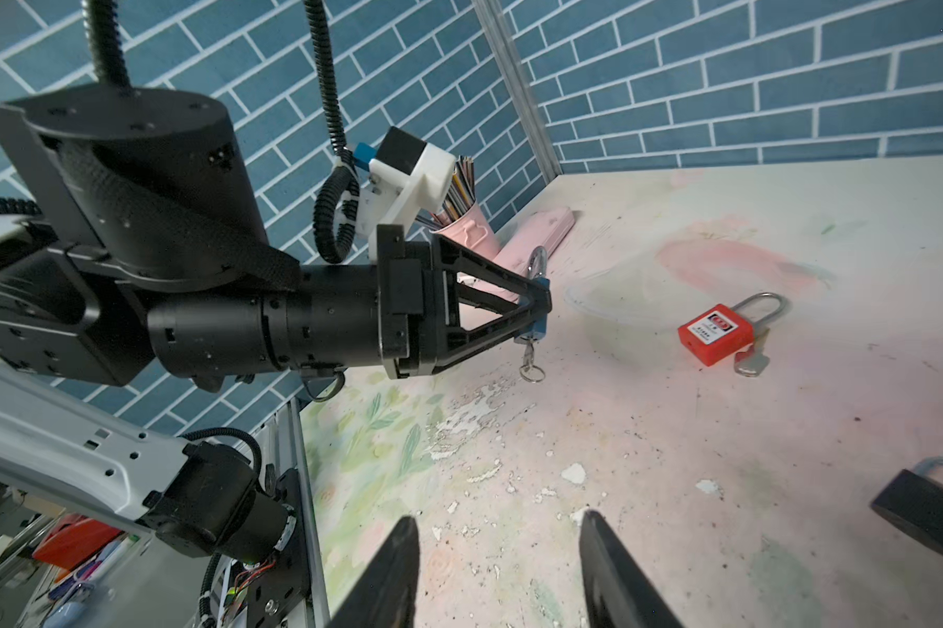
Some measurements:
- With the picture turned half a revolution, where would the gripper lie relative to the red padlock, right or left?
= right
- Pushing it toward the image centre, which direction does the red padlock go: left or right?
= left
